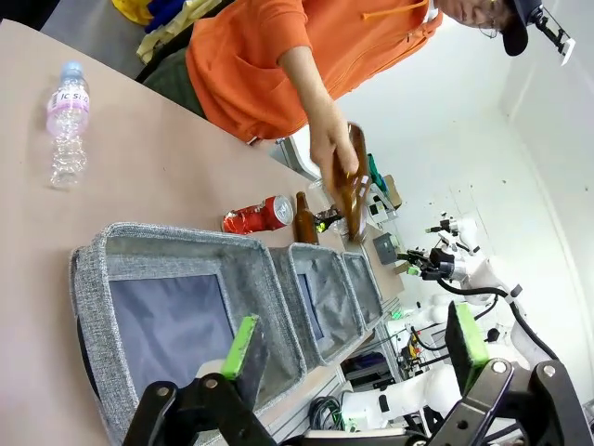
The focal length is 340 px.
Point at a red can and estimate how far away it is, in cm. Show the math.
Pixel: (260, 216)
Opposite edges: (223, 228), (291, 207)
Apparent span = √((291 − 223)² + (228 − 207)²) = 71 px
Actual span ≈ 12.6 cm
Distance = focal length × actual span / apparent span = 340 × 12.6 / 71 = 60.3 cm
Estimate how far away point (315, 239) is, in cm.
90.9
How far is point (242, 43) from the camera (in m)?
0.63
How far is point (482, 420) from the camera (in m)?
0.06
